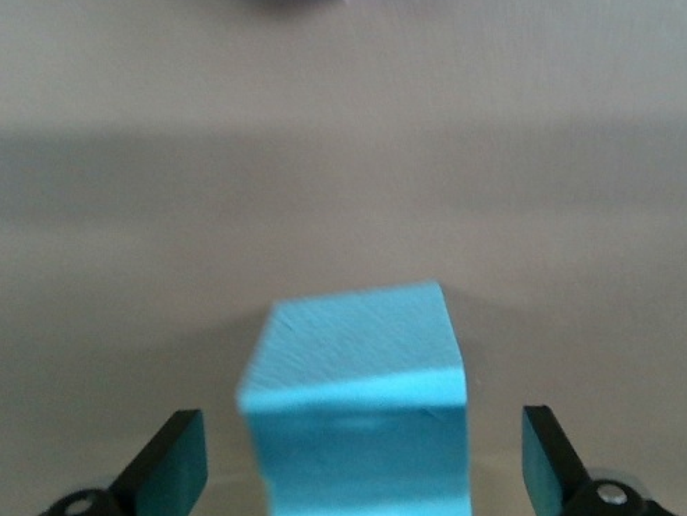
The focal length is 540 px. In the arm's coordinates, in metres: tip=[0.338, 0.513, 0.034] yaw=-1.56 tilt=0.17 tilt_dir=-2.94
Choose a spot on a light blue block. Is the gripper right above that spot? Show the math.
Light blue block: pixel (357, 403)
Spot straight below the gripper: (366, 414)
Gap right in the picture ≈ -0.001 m
Gap up in the picture ≈ 0.023 m
Picture right, in the arm's axes = (cos(yaw), sin(yaw)) = (cos(-1.56), sin(-1.56)) = (0.011, -1.000)
Picture up, in the arm's axes = (-sin(yaw), cos(yaw)) = (1.000, 0.011)
Move = gap right × picture right + gap up × picture up = -0.001 × (0.011, -1.000) + 0.023 × (1.000, 0.011) = (0.023, 0.001) m
Goal = tip + move = (0.338, 0.513) + (0.023, 0.001) = (0.361, 0.514) m
Length of the move = √(0.023² + 0.001²) = 0.023 m
Lined up (within 0.02 m)? 0.023 ≥ 0.02, so no
